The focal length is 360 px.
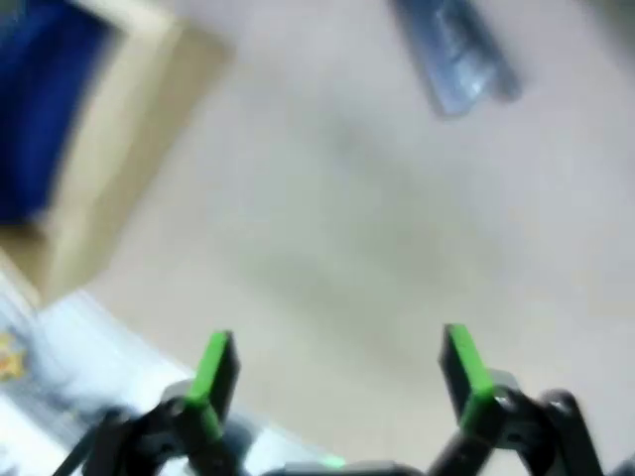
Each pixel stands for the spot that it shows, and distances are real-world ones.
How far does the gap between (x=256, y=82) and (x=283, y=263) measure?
0.132m

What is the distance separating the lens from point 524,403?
86 mm

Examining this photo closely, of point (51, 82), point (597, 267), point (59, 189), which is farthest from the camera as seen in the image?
point (59, 189)

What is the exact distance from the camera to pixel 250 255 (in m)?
0.269

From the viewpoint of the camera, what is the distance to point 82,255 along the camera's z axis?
0.222 meters

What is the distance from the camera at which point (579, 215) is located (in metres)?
0.224

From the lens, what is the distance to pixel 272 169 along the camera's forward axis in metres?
0.248

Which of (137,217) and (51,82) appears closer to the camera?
(51,82)

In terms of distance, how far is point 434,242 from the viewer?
9.74 inches

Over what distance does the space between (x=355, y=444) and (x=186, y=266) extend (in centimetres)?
23.1

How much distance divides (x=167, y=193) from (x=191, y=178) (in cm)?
2.6

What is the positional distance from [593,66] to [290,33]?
23.2 cm

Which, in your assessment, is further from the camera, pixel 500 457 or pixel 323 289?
pixel 500 457

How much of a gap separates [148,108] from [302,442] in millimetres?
320

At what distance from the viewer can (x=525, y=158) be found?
0.221 m

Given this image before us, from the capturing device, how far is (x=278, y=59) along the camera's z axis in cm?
22.5

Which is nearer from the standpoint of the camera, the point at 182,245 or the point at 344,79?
the point at 344,79

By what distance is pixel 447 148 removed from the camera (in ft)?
0.747

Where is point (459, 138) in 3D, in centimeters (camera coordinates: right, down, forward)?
(9.7, -7.3, 22.5)

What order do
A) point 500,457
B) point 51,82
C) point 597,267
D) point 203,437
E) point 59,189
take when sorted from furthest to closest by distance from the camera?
point 500,457 > point 59,189 > point 597,267 > point 51,82 > point 203,437

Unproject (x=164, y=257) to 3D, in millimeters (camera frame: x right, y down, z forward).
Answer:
(-126, 9, 280)

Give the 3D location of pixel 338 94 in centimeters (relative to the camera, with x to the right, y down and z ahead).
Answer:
(1.5, -10.1, 22.7)

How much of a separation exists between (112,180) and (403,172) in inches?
7.38
